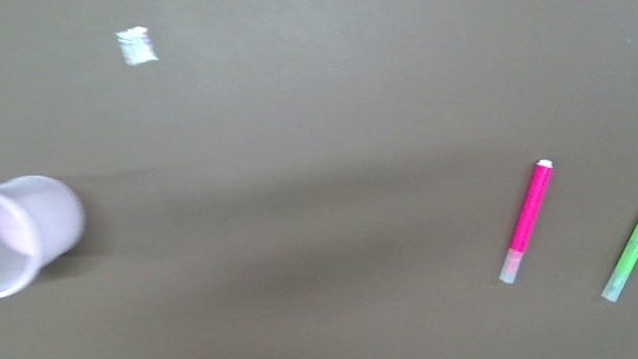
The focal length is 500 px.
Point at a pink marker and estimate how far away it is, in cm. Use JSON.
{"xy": [540, 177], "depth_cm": 49.9}
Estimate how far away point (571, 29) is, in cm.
47.5
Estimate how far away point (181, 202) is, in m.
0.487
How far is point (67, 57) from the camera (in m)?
0.447
